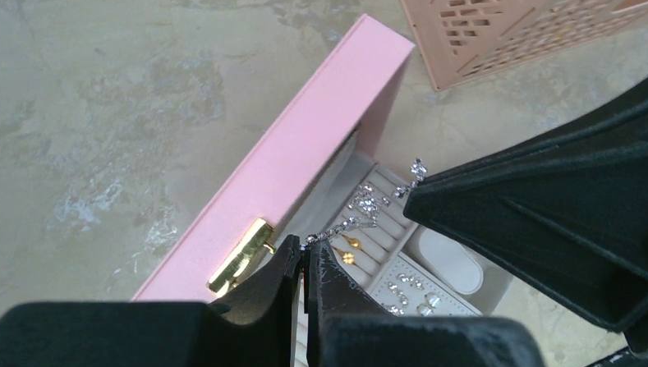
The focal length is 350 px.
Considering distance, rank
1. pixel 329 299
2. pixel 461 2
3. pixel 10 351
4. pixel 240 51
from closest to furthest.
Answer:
pixel 10 351
pixel 329 299
pixel 461 2
pixel 240 51

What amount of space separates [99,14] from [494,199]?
1.424 ft

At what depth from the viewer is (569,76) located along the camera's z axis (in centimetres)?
44.3

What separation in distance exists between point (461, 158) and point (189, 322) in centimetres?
42.0

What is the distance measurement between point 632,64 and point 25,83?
2.372ft

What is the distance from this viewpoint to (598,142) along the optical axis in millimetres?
104

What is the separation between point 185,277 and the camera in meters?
0.131

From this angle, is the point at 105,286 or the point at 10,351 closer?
the point at 10,351

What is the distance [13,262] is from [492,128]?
0.530 m

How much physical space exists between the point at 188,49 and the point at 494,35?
1.009 feet

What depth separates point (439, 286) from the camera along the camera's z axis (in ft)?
1.030

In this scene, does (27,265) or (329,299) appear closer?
(329,299)

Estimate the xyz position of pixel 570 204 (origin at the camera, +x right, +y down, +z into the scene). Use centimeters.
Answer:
(8.1, 0.7, 11.4)

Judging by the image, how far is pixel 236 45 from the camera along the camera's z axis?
0.392 meters

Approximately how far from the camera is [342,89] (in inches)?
5.80

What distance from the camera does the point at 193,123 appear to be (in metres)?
0.377

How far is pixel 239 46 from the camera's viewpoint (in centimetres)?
39.2

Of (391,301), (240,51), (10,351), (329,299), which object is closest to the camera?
(10,351)

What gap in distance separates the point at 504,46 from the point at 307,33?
209 mm

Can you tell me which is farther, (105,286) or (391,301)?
(105,286)

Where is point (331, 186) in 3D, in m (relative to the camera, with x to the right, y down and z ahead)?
(0.006, 0.003, 0.302)

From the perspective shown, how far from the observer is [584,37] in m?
0.415

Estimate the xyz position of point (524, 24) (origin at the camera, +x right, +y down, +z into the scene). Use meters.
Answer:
(0.160, -0.127, 0.276)
